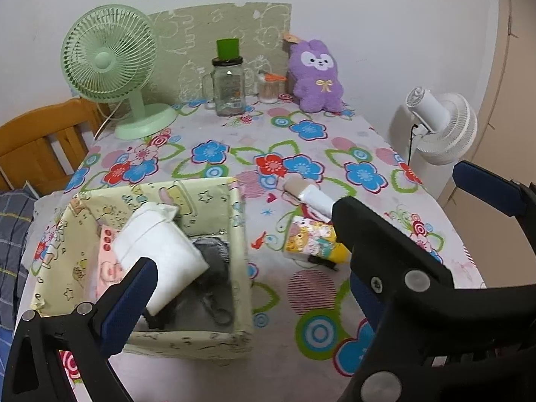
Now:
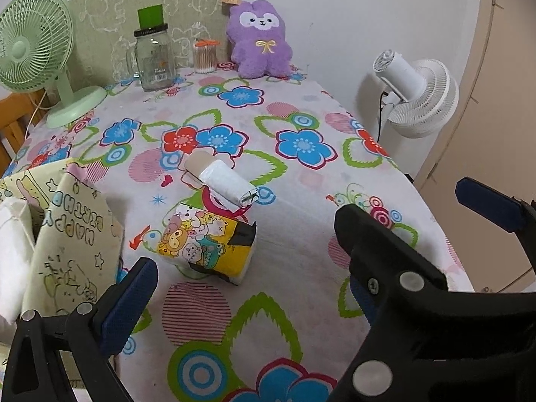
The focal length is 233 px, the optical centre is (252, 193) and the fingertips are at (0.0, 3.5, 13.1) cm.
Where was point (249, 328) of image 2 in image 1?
[348, 298]
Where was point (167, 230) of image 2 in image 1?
[291, 233]
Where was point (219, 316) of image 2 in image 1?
[329, 291]
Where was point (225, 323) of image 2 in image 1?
[333, 295]
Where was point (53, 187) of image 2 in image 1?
[205, 197]
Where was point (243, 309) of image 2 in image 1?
[343, 286]
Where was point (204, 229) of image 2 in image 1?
[317, 233]
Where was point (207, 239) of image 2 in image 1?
[322, 239]
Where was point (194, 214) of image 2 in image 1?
[308, 223]
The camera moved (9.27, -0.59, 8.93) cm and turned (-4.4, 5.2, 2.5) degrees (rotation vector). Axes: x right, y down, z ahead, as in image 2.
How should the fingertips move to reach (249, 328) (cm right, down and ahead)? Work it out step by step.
In image 1: (348, 298)
Lens distortion: too large to triangulate
Depth by eye ≈ 15.2 cm
Right of the camera ≈ -0.2 cm
Down from the camera ≈ 10.1 cm
From the fingertips = (right, down, depth) − fingertips = (-0.2, 10.1, 15.2) − (0.0, 3.5, 13.1) = (-0.2, 6.6, 2.1) cm
Would the fingertips close on that exact spot? no
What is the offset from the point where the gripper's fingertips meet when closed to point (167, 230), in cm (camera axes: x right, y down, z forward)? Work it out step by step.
In image 1: (291, 233)
Lens distortion: small
Without the rotation = (291, 233) rotated by (4.4, -5.2, -2.5) degrees = (271, 213)
Parallax in x = 271 − 167 = 104 px
Pixels from centre = 271 − 252 = 19 px
Depth = (focal length × move right − pixels from centre × move ahead) ÷ parallax = (233 × 9.27 − 19 × 8.93) ÷ 104 = (2159.91 − 169.67) ÷ 104 = 1990.24 ÷ 104 = 19.1 cm
Right of the camera ≈ -7.3 cm
Down from the camera ≈ 3.2 cm
From the fingertips = (right, down, depth) − fingertips = (-7.3, 3.2, 19.1) − (0.0, 3.5, 13.1) = (-7.3, -0.3, 6.0) cm
Would the fingertips close on that exact spot? no
